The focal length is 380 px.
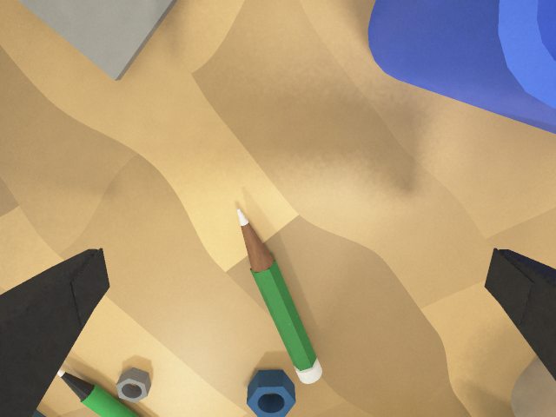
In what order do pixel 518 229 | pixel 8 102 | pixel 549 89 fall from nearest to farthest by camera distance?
pixel 549 89, pixel 8 102, pixel 518 229

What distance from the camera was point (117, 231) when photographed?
150 millimetres

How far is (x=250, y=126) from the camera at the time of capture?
0.135m

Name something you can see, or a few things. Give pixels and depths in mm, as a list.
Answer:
- nut (271, 401): 179 mm
- pencil (281, 305): 152 mm

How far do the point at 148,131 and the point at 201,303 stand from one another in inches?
2.94

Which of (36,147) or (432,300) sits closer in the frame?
(36,147)

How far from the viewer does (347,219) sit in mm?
149

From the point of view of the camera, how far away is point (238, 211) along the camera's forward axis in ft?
0.462

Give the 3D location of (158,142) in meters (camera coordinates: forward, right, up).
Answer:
(0.137, -0.043, 0.024)

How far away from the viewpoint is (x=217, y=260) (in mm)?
155

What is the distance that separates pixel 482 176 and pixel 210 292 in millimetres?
117

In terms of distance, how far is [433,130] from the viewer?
137 millimetres

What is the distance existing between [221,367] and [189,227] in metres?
0.072

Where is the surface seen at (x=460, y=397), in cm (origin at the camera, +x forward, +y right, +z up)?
(18.6, 8.9, -9.2)

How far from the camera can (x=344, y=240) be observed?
15.3 centimetres

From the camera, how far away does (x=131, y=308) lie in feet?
0.535

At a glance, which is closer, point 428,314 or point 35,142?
point 35,142

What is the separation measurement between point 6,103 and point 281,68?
0.096 m
